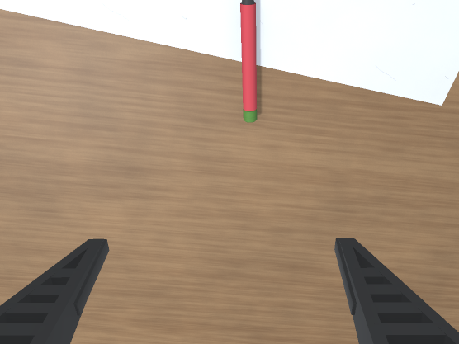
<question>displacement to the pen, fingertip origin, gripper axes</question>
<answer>Travel 0.7 cm to the right, 0.6 cm up and 19.4 cm forward.</answer>
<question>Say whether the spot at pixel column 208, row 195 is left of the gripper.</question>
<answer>yes</answer>
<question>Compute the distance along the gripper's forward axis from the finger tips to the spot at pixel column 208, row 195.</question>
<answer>21.0 cm from the fingertips.</answer>
